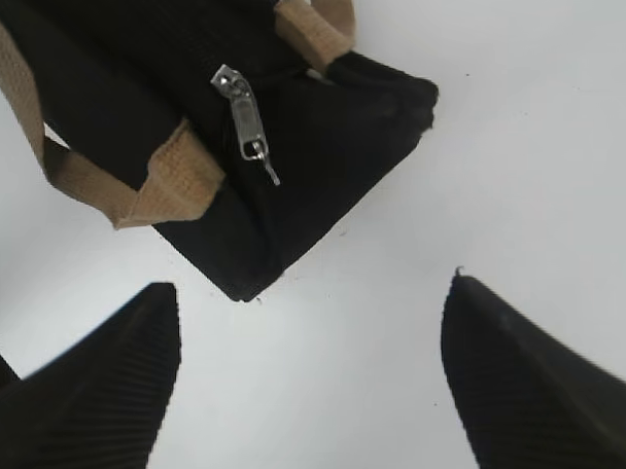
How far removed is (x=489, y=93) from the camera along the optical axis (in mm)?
348

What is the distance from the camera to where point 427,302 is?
14.19 inches

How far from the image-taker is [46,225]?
0.347 metres

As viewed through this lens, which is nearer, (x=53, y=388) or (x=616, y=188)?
(x=53, y=388)

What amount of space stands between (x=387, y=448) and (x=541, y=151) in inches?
9.33

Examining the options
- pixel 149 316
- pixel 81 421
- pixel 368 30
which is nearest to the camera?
pixel 81 421

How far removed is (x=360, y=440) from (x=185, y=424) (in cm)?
12.4

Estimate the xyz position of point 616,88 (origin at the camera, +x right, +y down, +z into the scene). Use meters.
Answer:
(0.212, -0.102, 0.350)

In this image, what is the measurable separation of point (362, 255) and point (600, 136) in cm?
18.7

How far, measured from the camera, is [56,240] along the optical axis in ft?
1.142

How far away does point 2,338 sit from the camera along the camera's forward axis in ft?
1.160

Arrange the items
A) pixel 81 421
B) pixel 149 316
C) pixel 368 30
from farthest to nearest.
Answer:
1. pixel 368 30
2. pixel 149 316
3. pixel 81 421

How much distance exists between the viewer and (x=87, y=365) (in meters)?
0.083

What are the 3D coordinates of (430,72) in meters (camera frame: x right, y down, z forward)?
(0.081, -0.112, 0.345)

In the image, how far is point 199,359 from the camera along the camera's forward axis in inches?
14.14

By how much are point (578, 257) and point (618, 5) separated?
0.583 ft

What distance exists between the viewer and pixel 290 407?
36.4 centimetres

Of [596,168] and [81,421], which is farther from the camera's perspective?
[596,168]

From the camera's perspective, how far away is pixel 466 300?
106mm

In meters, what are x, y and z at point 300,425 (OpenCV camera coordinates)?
(-0.009, 0.135, 0.365)

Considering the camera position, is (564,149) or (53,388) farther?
(564,149)

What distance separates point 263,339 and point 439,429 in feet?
0.463

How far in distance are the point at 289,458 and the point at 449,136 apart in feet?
0.832
